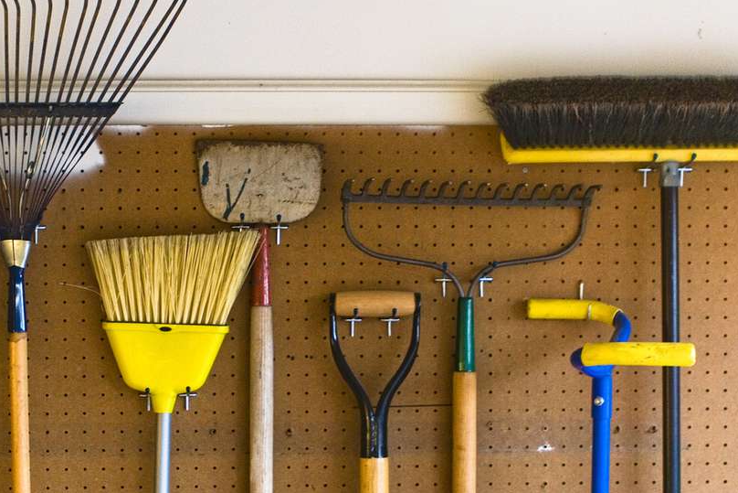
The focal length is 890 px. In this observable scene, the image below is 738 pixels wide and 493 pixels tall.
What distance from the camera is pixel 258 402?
1.48 metres

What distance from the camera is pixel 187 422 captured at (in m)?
1.52

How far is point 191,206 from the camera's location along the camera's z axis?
1.54 m

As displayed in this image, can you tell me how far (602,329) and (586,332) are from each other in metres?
0.03

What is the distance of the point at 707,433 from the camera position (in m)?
1.58

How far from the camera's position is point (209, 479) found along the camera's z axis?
152 centimetres

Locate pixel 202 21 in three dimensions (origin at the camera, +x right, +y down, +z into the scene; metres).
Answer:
(-0.29, -0.39, 1.57)

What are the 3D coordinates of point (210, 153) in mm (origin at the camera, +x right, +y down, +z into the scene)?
(-274, -160, 1525)

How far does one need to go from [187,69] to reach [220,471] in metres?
0.71

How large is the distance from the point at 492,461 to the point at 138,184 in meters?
0.79

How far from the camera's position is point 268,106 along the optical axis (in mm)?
1565

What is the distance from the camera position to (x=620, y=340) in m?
1.46

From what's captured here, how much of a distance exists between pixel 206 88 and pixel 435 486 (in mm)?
802

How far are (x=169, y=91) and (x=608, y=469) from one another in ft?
3.26

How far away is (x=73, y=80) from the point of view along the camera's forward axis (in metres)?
1.45

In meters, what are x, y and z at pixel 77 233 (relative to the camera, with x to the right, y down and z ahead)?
(-0.51, -0.02, 1.53)

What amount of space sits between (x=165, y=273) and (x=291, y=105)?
1.21 feet

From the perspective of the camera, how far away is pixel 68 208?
153 cm
